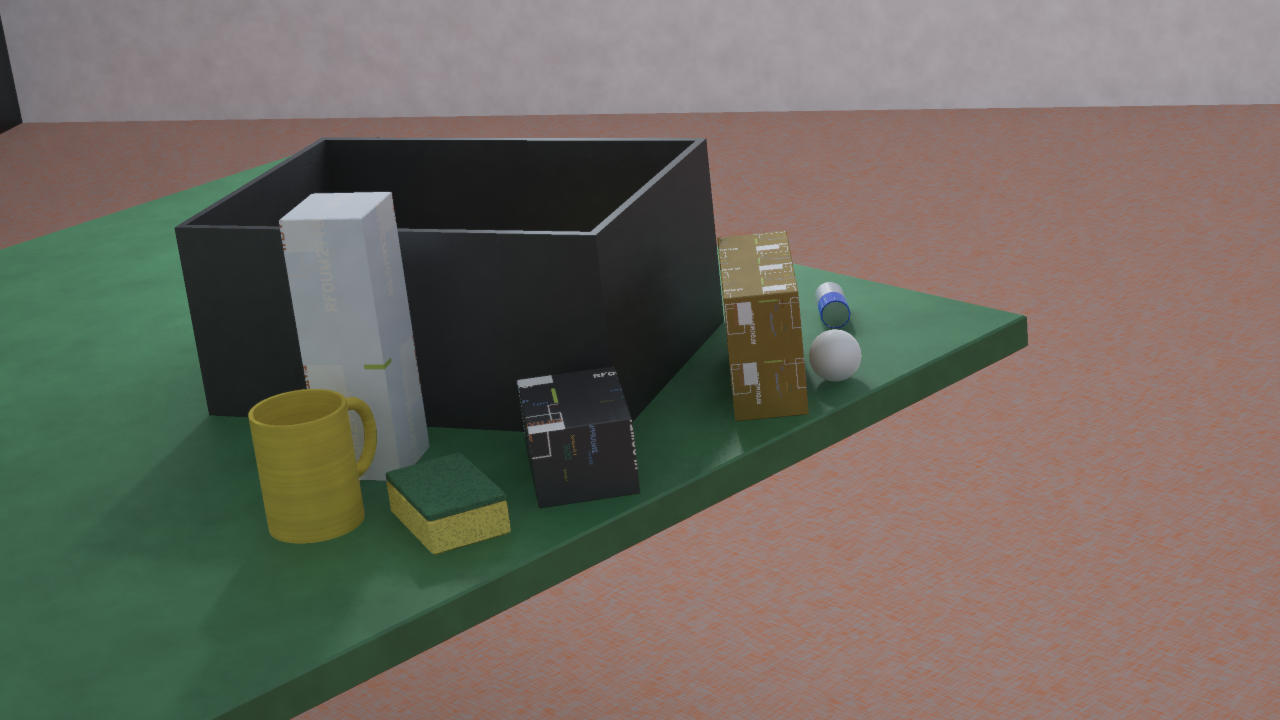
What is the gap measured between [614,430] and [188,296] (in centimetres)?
44.0

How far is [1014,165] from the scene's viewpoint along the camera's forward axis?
15.870 ft

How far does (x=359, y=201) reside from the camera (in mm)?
1774

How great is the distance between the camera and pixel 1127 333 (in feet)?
12.74

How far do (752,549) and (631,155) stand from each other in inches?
51.99

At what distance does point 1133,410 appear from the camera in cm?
358.1

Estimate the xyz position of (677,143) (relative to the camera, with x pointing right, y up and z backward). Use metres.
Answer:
(0.033, 0.188, -2.014)

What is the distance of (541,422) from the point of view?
1728 mm

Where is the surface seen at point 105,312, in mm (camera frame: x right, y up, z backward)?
(-526, 47, -2278)

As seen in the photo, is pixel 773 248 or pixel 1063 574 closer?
pixel 773 248

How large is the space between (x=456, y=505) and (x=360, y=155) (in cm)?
55.9

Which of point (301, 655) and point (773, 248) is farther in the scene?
point (773, 248)

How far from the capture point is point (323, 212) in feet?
5.76

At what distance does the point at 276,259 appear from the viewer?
1.90 metres

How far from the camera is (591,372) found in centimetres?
181.4

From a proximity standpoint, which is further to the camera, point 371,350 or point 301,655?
point 371,350

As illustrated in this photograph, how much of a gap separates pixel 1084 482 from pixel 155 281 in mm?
1538

